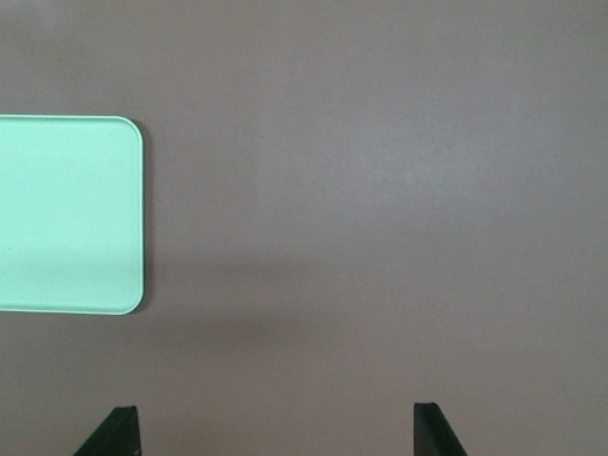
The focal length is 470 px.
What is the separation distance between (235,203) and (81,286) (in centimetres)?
24.3

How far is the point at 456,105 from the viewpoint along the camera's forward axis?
1.986 ft

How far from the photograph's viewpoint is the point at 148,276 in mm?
637

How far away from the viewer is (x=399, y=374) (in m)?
0.627

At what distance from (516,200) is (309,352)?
341 mm

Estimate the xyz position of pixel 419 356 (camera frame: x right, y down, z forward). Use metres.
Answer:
(0.156, 0.174, 0.624)

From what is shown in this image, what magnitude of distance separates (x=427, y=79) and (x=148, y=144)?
376 mm

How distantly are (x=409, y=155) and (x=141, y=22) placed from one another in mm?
393

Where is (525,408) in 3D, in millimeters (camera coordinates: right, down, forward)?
(301, 245, 620)

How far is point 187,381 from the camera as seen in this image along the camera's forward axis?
0.642 m

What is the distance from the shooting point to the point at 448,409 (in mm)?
625

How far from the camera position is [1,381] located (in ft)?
2.149

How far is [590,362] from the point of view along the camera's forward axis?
613 mm

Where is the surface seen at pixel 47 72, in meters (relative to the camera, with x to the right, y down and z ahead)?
(-0.343, -0.208, 0.629)

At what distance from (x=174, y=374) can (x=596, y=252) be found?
591 millimetres

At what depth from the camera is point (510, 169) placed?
23.86 inches

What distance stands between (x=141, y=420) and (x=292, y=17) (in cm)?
58.5

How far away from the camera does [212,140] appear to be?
624mm
